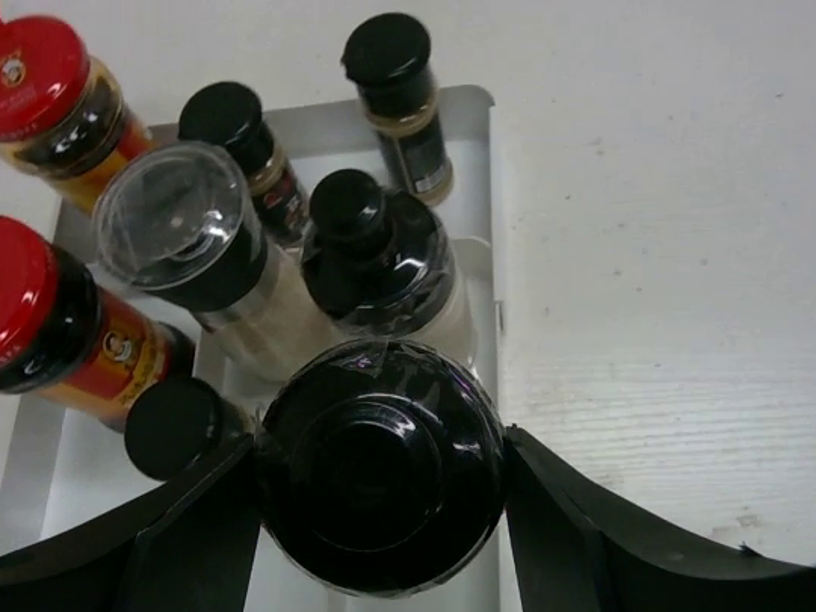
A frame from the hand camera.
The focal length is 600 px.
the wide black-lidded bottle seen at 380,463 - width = 5.2 centimetres
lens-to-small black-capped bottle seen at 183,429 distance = 22.0 centimetres
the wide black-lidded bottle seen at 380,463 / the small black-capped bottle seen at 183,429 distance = 13.0 centimetres
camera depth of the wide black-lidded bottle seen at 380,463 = 11.6 centimetres
